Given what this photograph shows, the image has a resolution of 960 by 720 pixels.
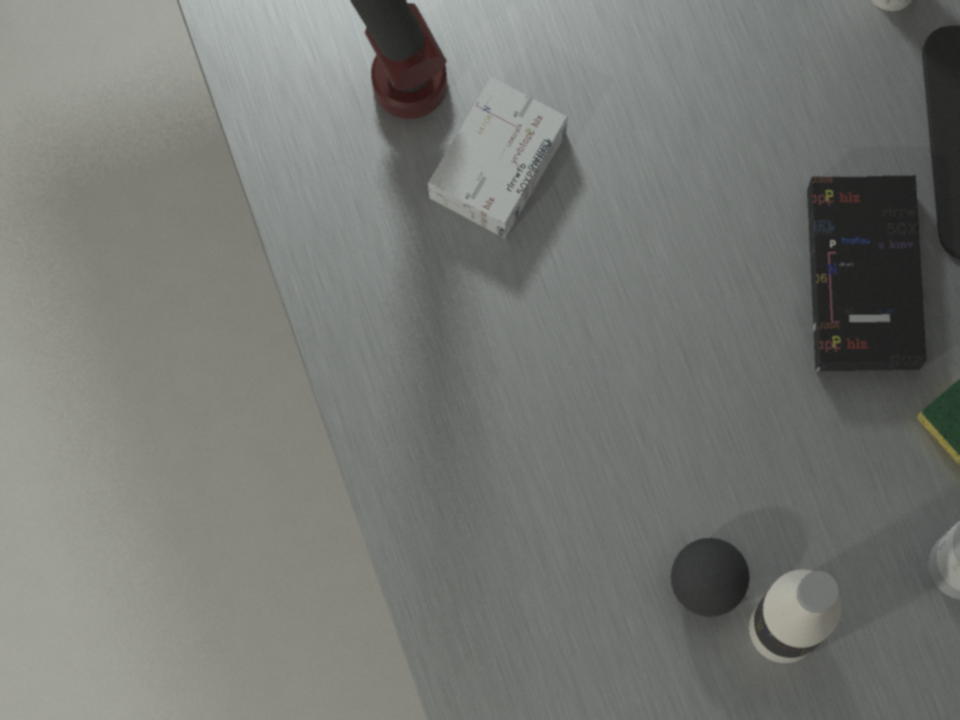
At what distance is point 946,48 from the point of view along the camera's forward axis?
83.71 inches

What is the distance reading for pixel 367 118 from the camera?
2.128 metres

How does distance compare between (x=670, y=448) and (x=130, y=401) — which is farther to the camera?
(x=130, y=401)

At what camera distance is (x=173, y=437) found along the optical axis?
2811 millimetres

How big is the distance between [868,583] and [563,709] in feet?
0.932

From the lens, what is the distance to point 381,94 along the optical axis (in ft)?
6.884

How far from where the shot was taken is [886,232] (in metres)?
2.058

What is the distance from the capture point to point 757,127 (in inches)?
83.52

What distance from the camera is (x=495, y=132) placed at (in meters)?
2.075

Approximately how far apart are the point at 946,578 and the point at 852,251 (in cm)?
29.7

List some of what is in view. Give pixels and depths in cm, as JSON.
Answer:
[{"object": "bottle", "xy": [795, 615], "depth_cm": 184.2}, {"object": "box", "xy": [866, 273], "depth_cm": 205.0}]

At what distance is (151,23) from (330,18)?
0.838 metres

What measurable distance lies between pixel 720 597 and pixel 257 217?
0.536 metres

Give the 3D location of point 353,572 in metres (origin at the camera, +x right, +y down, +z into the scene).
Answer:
(-0.149, 0.250, 2.771)

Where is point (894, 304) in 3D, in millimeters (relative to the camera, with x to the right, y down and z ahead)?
(360, -48, 2043)

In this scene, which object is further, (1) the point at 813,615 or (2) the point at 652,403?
(2) the point at 652,403

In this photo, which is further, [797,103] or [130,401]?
[130,401]

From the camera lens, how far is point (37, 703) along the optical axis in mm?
2739
